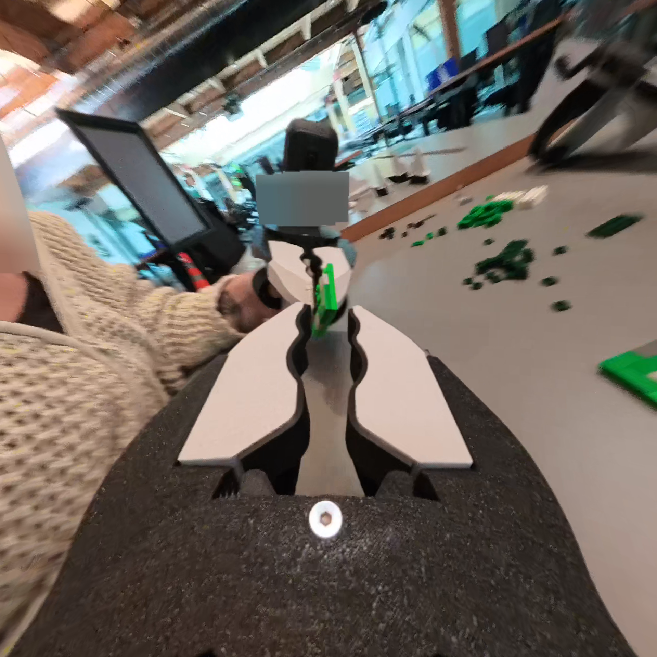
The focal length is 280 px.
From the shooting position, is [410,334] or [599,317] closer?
[599,317]

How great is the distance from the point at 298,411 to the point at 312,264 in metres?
0.17

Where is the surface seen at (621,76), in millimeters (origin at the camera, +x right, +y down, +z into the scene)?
(324, -278, 305)

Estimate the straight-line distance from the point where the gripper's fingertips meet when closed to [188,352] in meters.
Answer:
0.27

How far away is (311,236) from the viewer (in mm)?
243

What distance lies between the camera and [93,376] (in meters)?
0.19

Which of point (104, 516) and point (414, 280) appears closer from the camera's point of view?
point (104, 516)

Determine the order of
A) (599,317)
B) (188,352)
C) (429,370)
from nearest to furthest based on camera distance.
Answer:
1. (429,370)
2. (599,317)
3. (188,352)

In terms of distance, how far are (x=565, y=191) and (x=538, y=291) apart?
20.7cm

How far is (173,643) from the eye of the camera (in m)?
0.04

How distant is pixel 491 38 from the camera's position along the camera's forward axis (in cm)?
323.3

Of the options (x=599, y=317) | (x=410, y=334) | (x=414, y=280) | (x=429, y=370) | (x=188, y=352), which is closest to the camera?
(x=429, y=370)

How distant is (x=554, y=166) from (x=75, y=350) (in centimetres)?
59.8

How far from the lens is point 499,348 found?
0.20 m

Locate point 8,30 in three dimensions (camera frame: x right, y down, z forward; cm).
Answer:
(-342.4, -318.6, 294.5)

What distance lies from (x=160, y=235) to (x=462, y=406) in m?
0.72

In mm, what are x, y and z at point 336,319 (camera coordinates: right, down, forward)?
(6, -7, 228)

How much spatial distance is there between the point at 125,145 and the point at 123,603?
86.0 cm

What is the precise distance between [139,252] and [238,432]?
19.965 ft

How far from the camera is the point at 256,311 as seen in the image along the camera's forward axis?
1.073 feet

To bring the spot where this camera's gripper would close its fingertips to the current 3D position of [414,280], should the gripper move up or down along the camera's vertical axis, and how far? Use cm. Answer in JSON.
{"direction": "up", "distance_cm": 4.6}

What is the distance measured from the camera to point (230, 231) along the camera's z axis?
1.43 m

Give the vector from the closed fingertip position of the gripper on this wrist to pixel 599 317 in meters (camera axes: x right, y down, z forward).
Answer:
(0.176, 0.002, 0.036)

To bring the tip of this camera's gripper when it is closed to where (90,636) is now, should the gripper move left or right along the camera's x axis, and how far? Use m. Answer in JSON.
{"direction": "left", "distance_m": 0.032}

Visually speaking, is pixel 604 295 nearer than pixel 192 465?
No

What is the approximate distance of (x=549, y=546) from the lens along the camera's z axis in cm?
4.9

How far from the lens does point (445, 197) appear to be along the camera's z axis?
502 millimetres
